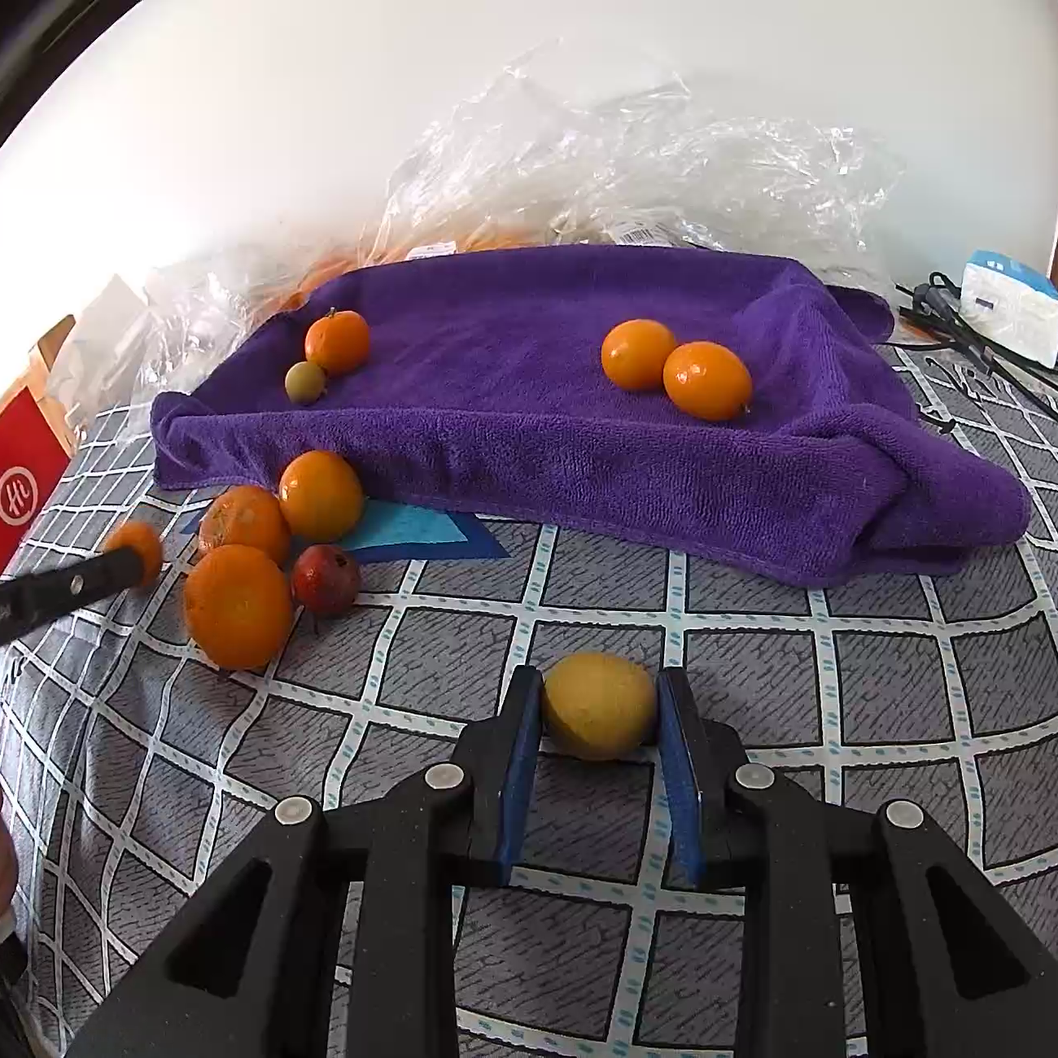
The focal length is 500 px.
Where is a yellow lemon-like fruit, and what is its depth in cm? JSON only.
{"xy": [600, 705], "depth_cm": 10.3}
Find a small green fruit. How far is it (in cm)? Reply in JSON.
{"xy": [305, 381], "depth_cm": 22.7}
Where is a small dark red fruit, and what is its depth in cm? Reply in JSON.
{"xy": [325, 579], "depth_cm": 13.9}
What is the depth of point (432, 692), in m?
0.130
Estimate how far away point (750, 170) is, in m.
0.284
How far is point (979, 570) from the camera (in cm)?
13.5
